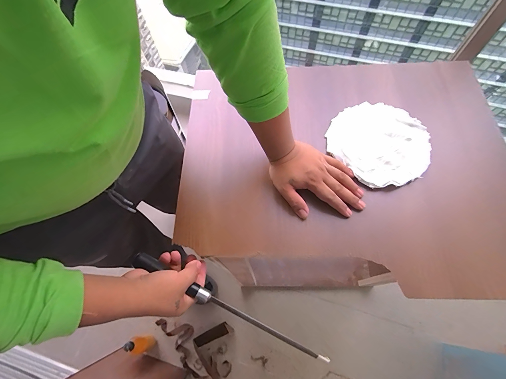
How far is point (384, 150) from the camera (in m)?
0.481
